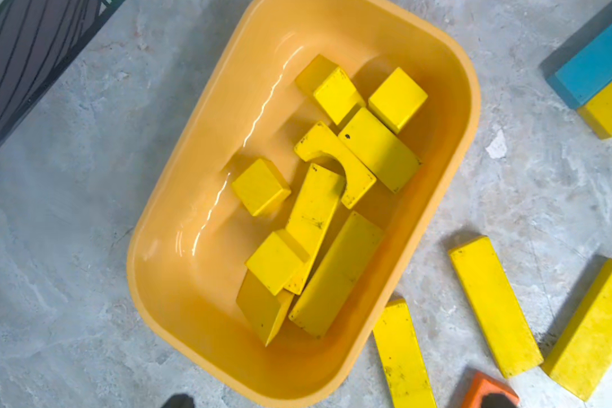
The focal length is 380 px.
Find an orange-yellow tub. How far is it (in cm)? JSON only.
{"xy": [197, 236], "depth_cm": 30.5}
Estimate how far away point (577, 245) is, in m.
0.279
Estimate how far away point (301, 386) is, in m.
0.244
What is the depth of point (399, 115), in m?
0.265
